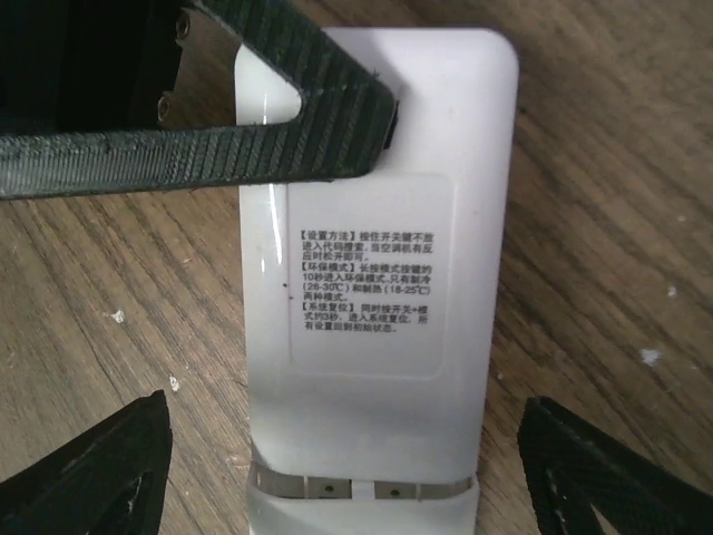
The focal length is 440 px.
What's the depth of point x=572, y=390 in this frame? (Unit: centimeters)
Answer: 11.4 cm.
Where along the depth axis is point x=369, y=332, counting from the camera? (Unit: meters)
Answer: 0.088 m.
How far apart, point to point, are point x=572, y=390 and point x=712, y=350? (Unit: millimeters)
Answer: 34 mm.
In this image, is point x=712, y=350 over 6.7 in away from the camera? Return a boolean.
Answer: False
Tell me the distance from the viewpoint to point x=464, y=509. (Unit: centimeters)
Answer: 9.8 cm.
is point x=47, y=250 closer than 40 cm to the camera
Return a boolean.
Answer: True
